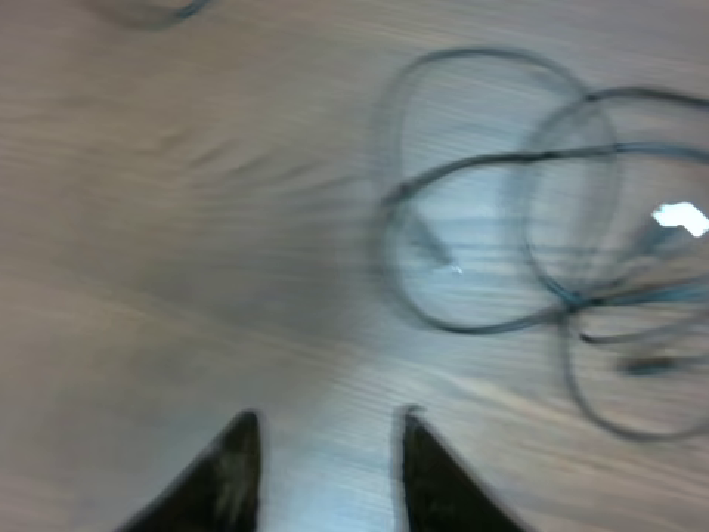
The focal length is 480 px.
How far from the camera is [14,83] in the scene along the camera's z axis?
328 millimetres

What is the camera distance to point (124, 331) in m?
0.338

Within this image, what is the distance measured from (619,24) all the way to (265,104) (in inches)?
9.73

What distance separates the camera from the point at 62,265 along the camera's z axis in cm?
33.5

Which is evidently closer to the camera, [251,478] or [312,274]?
[251,478]

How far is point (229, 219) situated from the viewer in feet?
1.093

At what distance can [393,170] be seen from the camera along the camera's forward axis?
1.096 ft

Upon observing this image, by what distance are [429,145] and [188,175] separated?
0.554 ft

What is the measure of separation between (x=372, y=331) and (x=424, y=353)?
39mm

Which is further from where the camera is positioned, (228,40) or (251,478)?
(228,40)

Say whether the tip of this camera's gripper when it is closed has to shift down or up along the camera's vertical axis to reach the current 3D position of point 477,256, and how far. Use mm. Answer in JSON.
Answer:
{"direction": "up", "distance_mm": 41}

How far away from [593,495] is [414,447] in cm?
33.8

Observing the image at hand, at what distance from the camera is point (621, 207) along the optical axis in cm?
33.6

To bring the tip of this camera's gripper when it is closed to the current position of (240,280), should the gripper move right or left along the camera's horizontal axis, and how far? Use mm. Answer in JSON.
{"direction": "left", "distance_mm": 76}

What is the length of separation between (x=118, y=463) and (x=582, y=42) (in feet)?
1.456

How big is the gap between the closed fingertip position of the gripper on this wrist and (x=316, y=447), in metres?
0.267

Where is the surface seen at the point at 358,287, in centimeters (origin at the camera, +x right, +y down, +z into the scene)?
(0.2, 1.5, 33.6)

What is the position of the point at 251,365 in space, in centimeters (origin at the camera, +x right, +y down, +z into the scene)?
(-7.3, 7.1, 33.9)

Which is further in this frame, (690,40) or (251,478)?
(690,40)

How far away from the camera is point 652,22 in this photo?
1.082 feet

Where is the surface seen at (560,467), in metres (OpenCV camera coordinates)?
(0.146, 0.143, 0.344)

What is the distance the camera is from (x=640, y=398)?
0.341 meters

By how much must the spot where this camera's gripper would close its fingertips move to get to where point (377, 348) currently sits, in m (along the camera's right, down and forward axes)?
(0.021, 0.024, 0.244)

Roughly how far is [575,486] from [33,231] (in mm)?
429

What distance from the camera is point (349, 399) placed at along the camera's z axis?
341mm
